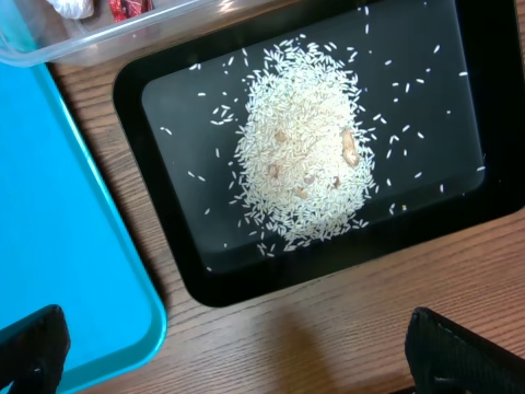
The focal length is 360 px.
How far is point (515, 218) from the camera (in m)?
0.30
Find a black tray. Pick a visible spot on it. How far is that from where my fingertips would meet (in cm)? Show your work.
Where the fingertips would meet: pixel (234, 325), depth ~ 9.5 cm
Black tray: pixel (468, 111), depth ~ 28.0 cm
Forward = object depth - fingertip depth = 28.0 - 9.5 = 18.5 cm
Right of the fingertips ~ 18.6 cm
Down from the fingertips ~ -10.2 cm
Total distance = sqrt(forward**2 + right**2 + down**2) = sqrt(18.5**2 + 18.6**2 + (-10.2)**2) = 28.1 cm
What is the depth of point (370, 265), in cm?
30.3
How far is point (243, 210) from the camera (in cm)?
29.0
